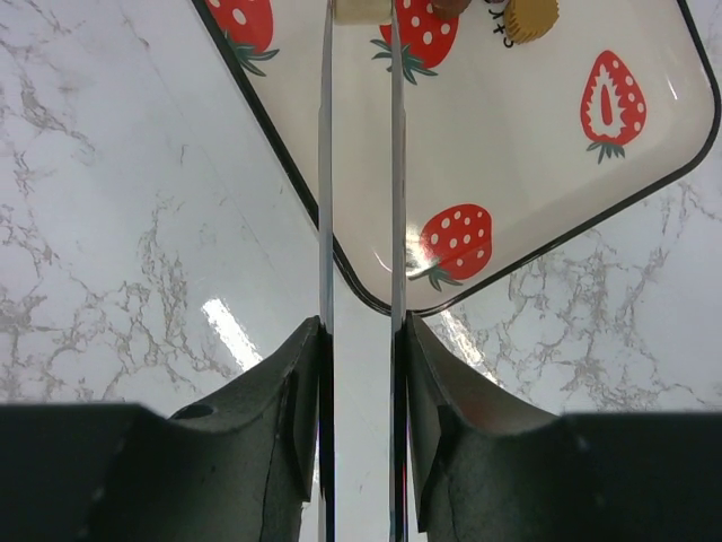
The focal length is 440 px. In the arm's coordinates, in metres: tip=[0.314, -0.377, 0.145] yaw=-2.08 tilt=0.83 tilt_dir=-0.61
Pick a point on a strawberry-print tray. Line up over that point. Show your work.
Strawberry-print tray: at (535, 138)
Going straight down, the gripper lands at: (342, 289)
Error right in the image: about 0.125 m
Error up in the image: about 0.097 m
Image right, in the arm's axes = (cos(yaw), sin(yaw)) = (cos(-2.08), sin(-2.08)) = (-0.487, -0.873)
Image up, in the arm's axes = (-sin(yaw), cos(yaw)) = (0.873, -0.487)
Move = error right * image right + error up * image up = 0.125 * (-0.487, -0.873) + 0.097 * (0.873, -0.487) = (0.024, -0.156) m
Target = tip + move = (0.314, -0.377) + (0.024, -0.156) = (0.338, -0.533) m
Length of the move = sqrt(0.024^2 + (-0.156)^2) = 0.158 m
Lined up before the move (within 0.02 m)? 0.158 >= 0.02, so no
